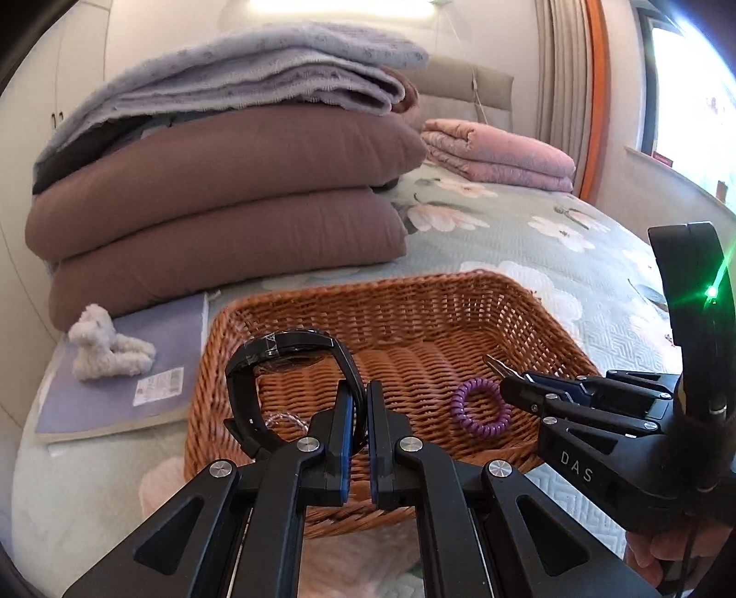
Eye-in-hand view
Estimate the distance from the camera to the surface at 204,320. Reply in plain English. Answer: Roughly 0.290m.
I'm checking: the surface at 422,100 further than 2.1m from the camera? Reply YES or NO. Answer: NO
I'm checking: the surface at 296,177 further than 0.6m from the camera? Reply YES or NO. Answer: NO
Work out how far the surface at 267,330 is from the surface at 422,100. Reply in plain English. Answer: approx 1.490m
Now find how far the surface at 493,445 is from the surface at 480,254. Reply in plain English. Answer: Best guess: 0.339m.
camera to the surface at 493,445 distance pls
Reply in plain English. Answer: About 0.182m.
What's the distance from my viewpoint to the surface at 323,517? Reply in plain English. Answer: I'd estimate 0.107m.
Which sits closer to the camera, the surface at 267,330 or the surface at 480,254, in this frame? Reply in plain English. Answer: The surface at 267,330 sits closer.
